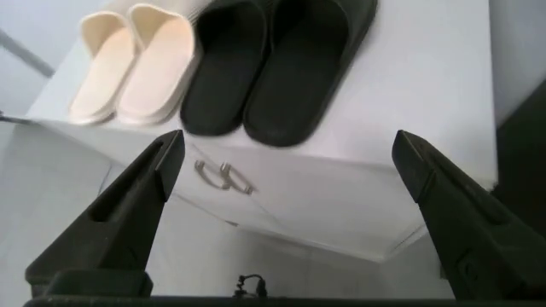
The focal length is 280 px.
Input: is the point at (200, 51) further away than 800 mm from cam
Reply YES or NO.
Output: NO
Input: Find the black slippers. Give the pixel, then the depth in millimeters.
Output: (273, 59), 312 mm
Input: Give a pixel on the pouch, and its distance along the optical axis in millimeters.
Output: I can't tell, because I don't see any pouch.
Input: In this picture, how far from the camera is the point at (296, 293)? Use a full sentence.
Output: Measured from the camera, the point at (296, 293) is 869 mm away.
